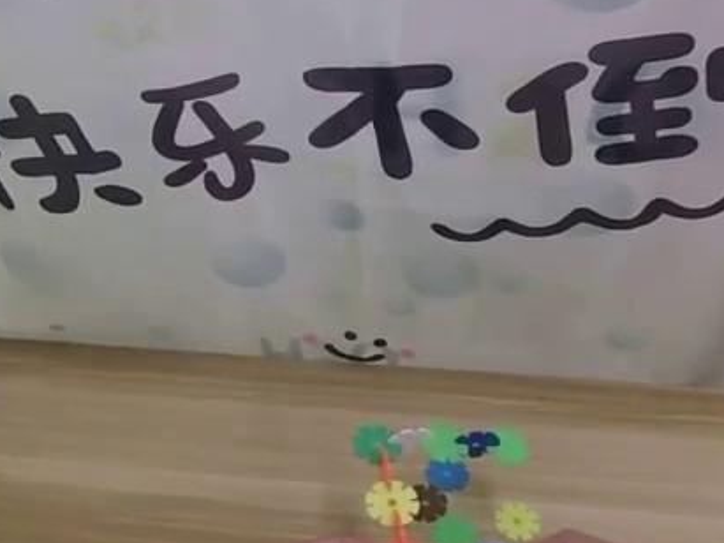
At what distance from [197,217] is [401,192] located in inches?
6.13

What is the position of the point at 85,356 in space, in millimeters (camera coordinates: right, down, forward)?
(-263, 89, 790)

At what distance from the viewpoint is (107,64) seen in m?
0.507

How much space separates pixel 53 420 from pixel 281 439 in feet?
0.658

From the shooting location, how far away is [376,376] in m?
0.762

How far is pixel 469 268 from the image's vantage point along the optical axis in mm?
646

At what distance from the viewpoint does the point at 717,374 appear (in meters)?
0.735

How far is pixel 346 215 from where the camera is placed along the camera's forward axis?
0.613 m

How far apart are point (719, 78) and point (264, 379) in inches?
18.07

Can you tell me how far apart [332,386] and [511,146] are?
31.5cm

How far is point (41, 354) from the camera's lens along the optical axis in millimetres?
802

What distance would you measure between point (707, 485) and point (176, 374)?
44.5 cm

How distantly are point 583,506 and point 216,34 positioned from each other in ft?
1.512

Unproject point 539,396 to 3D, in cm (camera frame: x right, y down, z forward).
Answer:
(14.7, 11.4, 73.6)

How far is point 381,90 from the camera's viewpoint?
523 millimetres

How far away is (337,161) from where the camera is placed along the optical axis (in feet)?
1.883

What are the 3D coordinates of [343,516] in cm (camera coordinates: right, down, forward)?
(-1.6, 20.2, 65.6)

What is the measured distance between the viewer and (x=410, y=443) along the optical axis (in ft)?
1.895
